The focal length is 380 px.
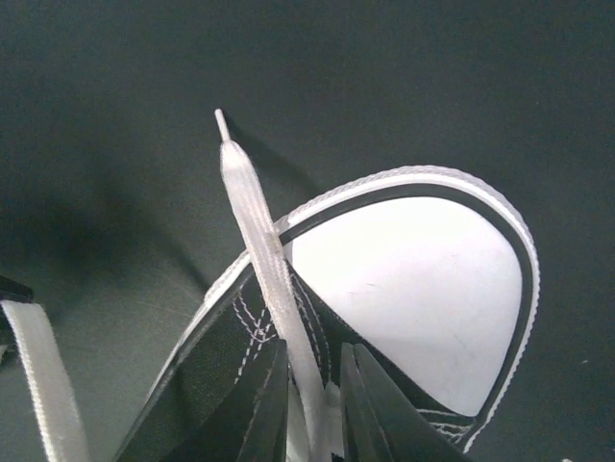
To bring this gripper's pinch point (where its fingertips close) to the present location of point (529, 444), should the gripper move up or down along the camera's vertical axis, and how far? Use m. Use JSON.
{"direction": "down", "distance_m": 0.042}

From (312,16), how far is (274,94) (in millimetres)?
35

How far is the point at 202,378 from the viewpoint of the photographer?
11.7cm

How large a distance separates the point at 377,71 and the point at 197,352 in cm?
12.1

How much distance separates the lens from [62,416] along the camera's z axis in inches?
3.70

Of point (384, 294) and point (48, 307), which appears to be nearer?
point (384, 294)

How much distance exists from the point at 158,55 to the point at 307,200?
0.291 ft

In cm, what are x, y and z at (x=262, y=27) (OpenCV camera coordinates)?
(-1.7, -8.3, 15.2)

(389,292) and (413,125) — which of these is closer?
(389,292)

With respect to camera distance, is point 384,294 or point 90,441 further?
point 90,441

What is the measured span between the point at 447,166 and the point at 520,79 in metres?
0.042

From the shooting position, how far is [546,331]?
0.134 metres

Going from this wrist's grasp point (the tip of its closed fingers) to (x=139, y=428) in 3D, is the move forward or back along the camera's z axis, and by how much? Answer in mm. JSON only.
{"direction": "forward", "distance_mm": 23}

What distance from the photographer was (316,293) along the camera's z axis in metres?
0.105

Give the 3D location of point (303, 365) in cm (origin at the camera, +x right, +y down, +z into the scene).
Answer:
(0.0, 3.5, 10.0)

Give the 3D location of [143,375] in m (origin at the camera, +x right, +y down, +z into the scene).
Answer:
(-0.064, 0.058, 0.150)

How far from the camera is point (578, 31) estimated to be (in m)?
0.138

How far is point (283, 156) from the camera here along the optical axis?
148 millimetres

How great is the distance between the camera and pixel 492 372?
99mm

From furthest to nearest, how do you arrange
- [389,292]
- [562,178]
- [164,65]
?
[164,65] > [562,178] > [389,292]

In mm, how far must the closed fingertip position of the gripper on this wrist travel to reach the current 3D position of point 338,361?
19

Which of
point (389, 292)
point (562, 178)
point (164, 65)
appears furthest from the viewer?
point (164, 65)

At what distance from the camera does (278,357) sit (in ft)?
0.264

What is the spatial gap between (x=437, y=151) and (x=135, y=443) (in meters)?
0.144

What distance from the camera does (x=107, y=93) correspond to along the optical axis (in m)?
0.158

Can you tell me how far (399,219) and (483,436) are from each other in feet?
0.301

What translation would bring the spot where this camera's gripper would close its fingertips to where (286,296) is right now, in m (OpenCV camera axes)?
(-0.007, -0.015, 0.010)
